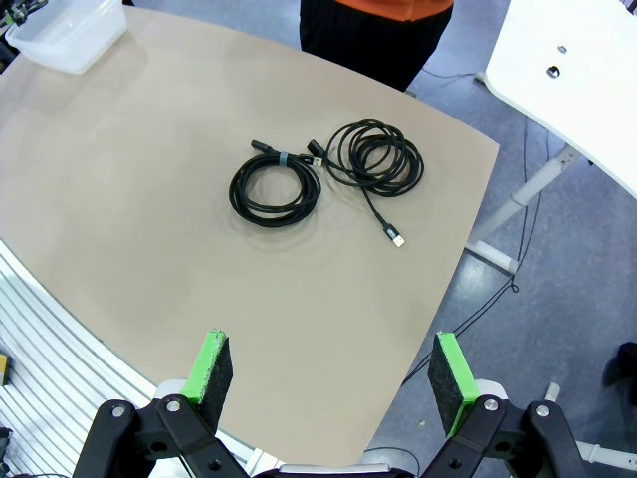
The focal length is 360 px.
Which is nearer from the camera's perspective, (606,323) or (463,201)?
(463,201)

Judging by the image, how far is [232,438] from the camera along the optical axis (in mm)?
543

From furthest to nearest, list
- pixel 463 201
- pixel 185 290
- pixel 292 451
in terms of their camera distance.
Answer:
pixel 463 201 > pixel 185 290 > pixel 292 451

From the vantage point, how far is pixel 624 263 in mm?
1433

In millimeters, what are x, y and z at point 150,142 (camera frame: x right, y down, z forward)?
(-284, -175, 547)

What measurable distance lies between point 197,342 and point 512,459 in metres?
0.435

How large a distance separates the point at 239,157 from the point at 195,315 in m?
0.246

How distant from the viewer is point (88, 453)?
0.223ft

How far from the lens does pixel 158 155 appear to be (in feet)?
1.769

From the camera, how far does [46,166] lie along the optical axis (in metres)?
0.535

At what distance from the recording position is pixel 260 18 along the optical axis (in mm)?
1856

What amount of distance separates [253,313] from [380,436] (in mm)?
1046

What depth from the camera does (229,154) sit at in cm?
54.1

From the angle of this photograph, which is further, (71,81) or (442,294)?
(71,81)

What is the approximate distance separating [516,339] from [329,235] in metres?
1.226

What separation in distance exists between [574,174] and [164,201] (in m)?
1.954

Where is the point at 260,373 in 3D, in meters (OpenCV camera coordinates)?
(-0.077, 0.165, 0.447)

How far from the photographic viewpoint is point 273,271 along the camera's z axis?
0.488 m

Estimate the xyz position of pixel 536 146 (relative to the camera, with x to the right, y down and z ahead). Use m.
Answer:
(1.150, -0.528, 1.615)

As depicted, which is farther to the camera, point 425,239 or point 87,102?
point 87,102

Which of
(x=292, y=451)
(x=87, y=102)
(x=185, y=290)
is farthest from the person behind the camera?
(x=87, y=102)

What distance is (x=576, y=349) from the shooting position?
1.310 m

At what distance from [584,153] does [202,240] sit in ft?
2.512
